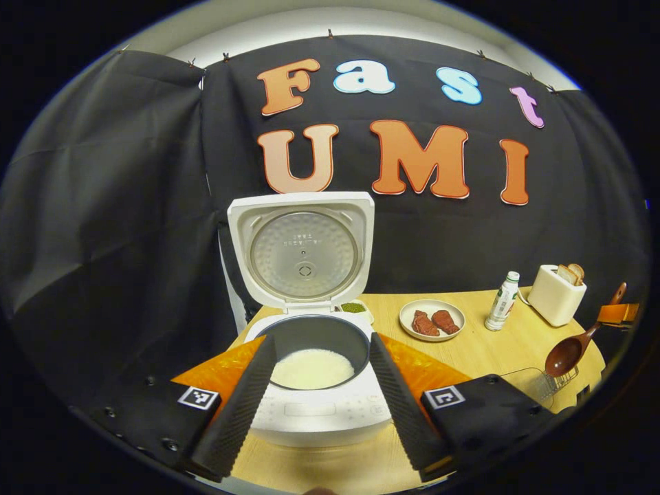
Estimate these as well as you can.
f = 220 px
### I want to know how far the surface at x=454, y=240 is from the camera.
65 centimeters

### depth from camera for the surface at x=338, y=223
36 centimeters

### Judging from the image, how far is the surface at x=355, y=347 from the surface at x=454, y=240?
52 centimeters

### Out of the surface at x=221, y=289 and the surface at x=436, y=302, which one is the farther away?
the surface at x=221, y=289

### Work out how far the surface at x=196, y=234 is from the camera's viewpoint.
83 centimeters

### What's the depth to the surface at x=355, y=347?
37 centimeters

